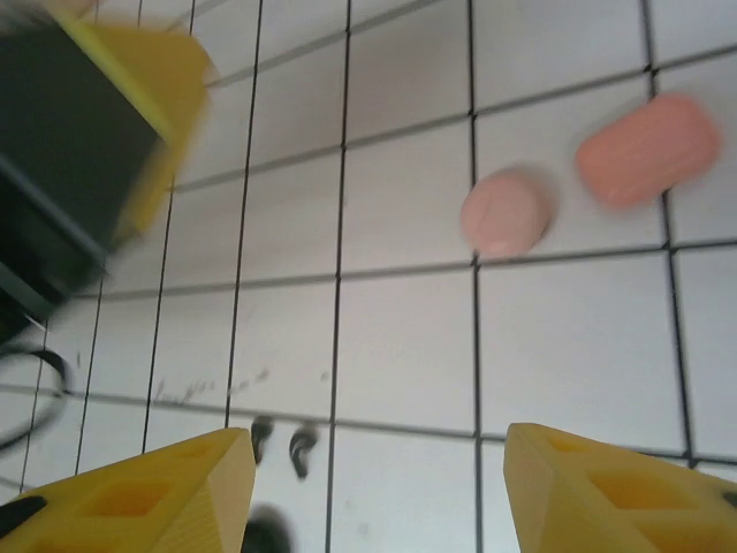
### i need the depth for point 187,122
Use centimeters.
13.0cm

### In terms of distance from the camera, by what margin does point 388,273 exceed point 704,234? Use centimeters.
8.5cm

### What distance separates the pale pink charging case at 506,212 from point 704,234? Use centimeters.
9.5cm

### What's the distance from my viewpoint to the pale pink charging case at 506,212? Use centimeters.
25.2cm

